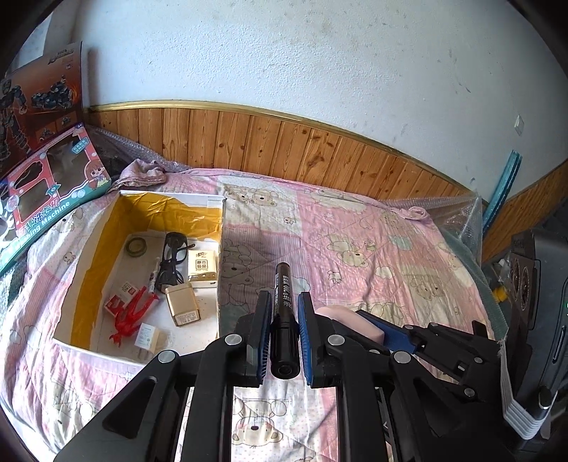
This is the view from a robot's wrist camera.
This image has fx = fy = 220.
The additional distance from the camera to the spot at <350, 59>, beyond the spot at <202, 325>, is 10.3 centimeters.
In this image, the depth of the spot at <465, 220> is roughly 79.0 centimeters.
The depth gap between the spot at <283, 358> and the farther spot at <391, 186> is 64.8 centimeters.
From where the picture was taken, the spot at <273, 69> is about 45.5 centimeters away.
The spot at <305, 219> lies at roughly 59.8 centimeters from the camera.
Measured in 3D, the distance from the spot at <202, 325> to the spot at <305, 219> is 38.9 centimeters.
